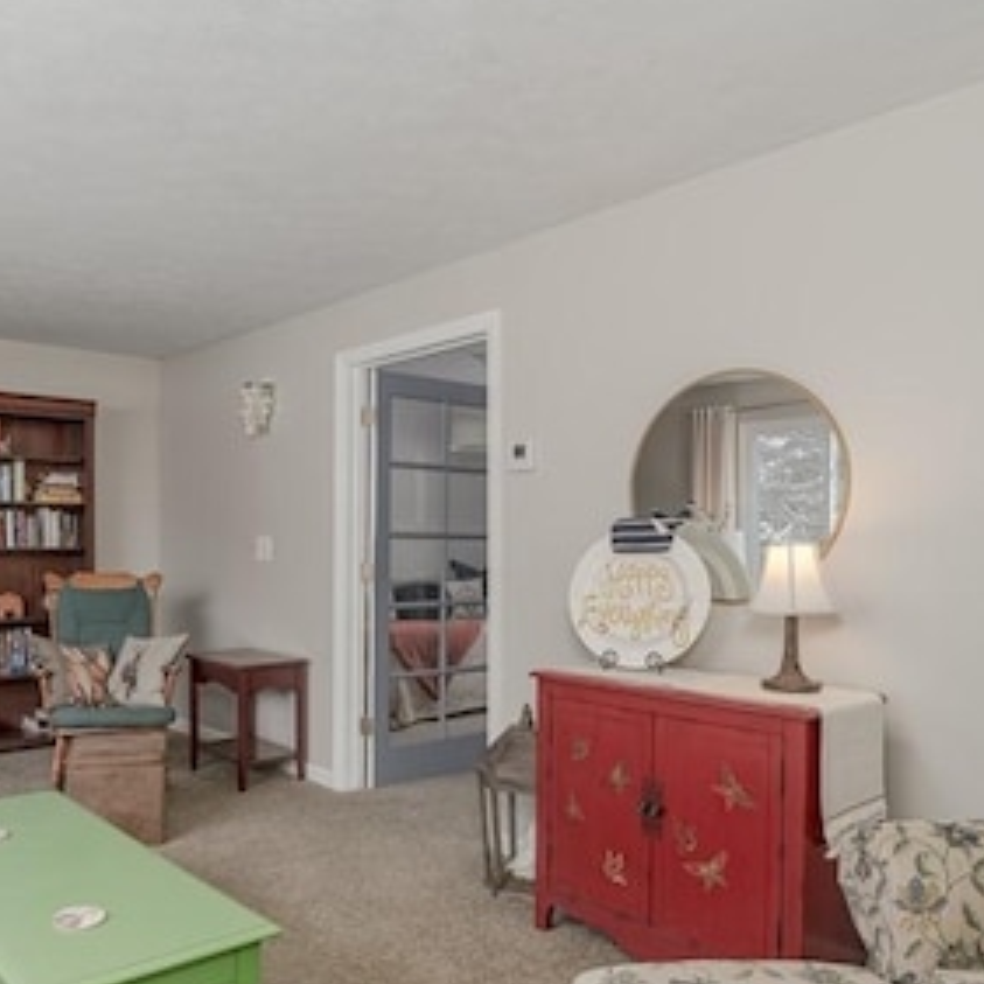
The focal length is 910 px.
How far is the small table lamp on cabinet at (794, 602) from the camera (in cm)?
229.3
